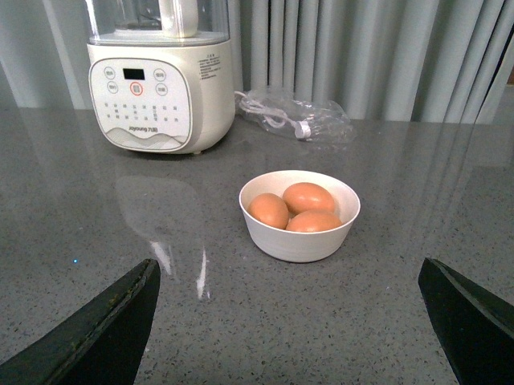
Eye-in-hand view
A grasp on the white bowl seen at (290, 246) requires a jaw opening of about 10.6 centimetres.
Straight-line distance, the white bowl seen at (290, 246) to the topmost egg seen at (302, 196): 6.9 centimetres.
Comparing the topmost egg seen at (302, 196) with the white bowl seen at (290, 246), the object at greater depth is the topmost egg.
